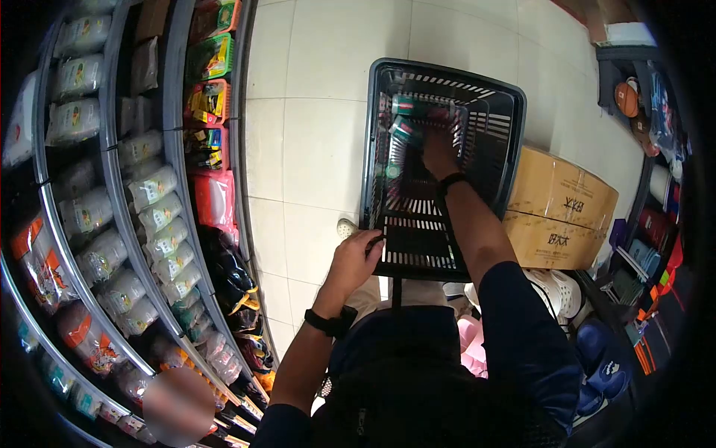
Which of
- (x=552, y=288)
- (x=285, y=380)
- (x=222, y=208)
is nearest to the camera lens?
(x=285, y=380)

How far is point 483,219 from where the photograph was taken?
0.346 m

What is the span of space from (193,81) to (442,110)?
3.759ft

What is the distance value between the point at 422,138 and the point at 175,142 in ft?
3.053

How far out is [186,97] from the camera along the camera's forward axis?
841 mm

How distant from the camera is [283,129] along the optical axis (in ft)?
3.785

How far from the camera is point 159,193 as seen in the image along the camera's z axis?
2.262 feet

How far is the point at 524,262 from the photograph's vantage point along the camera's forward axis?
490 millimetres

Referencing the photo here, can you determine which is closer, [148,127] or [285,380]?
[285,380]

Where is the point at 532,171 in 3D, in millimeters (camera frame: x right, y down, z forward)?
(437, -101, 407)

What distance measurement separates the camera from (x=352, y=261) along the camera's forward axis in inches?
15.52

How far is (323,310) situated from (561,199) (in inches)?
25.63

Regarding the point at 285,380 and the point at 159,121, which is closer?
the point at 285,380

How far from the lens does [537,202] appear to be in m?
0.433

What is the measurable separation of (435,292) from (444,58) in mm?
1005

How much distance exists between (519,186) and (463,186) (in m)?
0.184

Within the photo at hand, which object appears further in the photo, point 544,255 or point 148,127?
point 148,127

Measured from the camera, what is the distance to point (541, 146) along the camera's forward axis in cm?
93.1

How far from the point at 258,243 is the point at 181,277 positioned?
690 mm

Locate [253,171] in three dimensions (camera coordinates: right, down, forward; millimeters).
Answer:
(-570, -257, 1300)

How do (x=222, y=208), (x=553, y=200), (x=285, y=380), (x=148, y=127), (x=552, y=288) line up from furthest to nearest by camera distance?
(x=222, y=208) → (x=148, y=127) → (x=552, y=288) → (x=553, y=200) → (x=285, y=380)

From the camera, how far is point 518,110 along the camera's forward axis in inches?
12.89

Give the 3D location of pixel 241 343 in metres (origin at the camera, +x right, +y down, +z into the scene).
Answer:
(-1.003, 1.224, 1.740)
